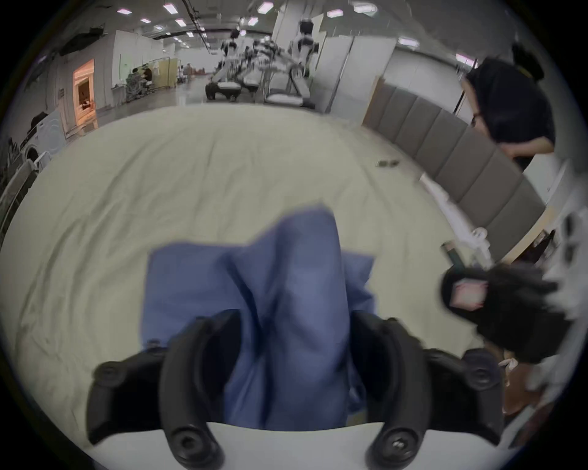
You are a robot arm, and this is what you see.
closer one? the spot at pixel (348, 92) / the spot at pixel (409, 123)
spot at pixel (409, 123)
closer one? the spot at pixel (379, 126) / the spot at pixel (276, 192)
spot at pixel (276, 192)
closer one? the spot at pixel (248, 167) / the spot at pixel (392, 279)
spot at pixel (392, 279)
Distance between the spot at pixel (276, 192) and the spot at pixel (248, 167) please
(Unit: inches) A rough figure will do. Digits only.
3
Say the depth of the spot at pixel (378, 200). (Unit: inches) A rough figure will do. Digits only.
13
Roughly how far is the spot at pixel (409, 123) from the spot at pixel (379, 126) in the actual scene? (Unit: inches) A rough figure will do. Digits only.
8
